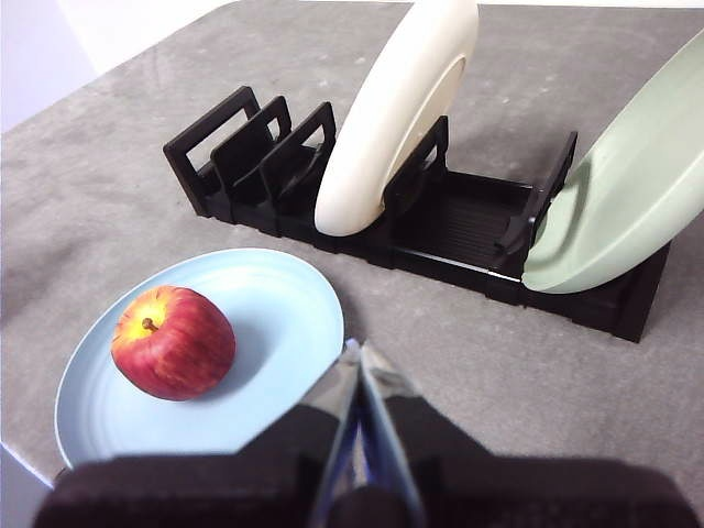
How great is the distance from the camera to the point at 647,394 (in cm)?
29.2

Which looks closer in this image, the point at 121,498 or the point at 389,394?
the point at 121,498

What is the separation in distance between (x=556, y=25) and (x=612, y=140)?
35.0 cm

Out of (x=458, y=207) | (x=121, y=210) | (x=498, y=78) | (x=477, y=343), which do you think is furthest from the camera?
(x=498, y=78)

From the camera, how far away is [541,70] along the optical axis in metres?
0.575

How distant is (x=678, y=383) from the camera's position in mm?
293

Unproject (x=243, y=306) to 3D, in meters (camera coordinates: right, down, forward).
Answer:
(-0.093, 0.035, 0.393)

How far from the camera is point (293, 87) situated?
662mm

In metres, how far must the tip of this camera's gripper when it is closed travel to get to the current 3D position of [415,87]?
0.195

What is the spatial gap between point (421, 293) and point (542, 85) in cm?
32.2

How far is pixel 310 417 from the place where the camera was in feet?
0.299

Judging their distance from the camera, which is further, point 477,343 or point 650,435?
point 477,343

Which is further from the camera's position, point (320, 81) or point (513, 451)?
point (320, 81)

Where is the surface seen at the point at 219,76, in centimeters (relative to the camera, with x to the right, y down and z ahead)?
(-20.7, -27.3, 72.9)

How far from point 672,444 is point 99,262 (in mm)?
473

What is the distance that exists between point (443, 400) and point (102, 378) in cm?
24.3

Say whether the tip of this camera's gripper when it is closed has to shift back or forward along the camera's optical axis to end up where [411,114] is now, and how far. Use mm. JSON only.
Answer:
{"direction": "forward", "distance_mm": 159}

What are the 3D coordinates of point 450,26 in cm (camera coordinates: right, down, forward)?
(5.1, -13.5, 28.5)

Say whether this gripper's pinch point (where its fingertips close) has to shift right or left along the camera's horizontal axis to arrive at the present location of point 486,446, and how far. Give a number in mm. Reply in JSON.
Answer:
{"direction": "right", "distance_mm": 73}

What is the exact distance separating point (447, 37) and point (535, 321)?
19.1 centimetres

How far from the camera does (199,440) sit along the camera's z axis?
1.035ft

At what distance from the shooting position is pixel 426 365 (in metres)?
0.332

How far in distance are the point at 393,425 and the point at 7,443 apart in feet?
1.231

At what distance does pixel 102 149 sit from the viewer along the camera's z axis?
0.632 m

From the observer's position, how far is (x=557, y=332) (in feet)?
1.089

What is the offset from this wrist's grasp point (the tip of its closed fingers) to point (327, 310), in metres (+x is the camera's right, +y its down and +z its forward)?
(-0.024, 0.009, 0.224)

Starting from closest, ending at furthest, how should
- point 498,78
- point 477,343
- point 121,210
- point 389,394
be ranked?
point 389,394
point 477,343
point 121,210
point 498,78
